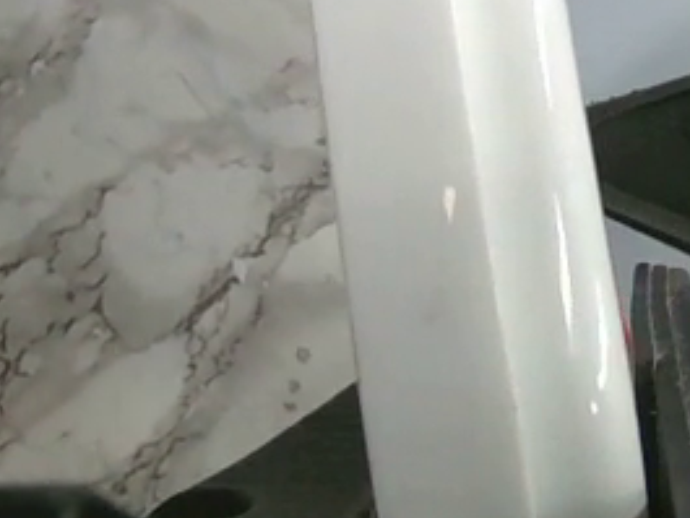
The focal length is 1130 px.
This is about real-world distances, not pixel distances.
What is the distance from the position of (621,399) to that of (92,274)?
31.5 centimetres

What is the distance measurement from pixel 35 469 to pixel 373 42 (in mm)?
297

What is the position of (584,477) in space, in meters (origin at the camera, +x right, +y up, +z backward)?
(0.016, -0.015, -0.077)

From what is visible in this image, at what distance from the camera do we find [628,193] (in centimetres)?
24.8

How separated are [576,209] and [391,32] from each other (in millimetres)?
18

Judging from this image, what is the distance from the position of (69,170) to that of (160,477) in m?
0.100

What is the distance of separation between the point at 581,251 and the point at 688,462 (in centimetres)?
1.8

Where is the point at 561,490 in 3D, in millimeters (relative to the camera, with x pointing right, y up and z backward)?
(15, -16, -77)

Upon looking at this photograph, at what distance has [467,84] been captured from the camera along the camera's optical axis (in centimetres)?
7.7

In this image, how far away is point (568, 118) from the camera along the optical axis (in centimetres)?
8.0

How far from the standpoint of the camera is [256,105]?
437mm

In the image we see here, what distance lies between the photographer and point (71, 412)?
364mm

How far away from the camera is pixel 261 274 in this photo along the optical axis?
0.416 m

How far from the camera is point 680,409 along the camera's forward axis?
9.2 cm

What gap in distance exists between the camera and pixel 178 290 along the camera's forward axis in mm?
396

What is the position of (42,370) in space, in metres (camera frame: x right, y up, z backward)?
(-0.084, -0.031, -0.363)

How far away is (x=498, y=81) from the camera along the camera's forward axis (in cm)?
7.8
